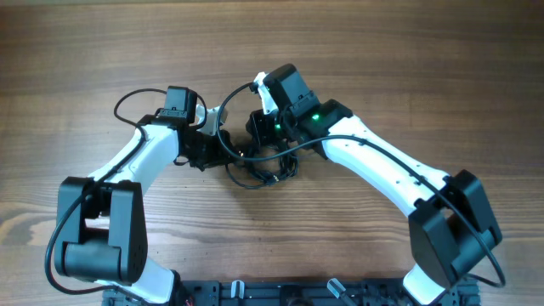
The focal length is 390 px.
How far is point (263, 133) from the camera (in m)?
0.73
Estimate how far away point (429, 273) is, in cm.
48.7
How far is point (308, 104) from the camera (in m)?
0.63
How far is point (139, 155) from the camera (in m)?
0.54
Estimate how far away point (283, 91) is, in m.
0.62
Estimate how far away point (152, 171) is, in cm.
55.9
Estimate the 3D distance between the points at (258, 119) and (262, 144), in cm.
4.8
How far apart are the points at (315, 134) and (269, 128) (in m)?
0.17
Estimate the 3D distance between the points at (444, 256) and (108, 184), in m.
0.40
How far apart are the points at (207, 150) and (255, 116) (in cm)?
13.1
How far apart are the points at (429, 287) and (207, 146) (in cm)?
46.7
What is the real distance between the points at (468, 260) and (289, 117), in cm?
34.9
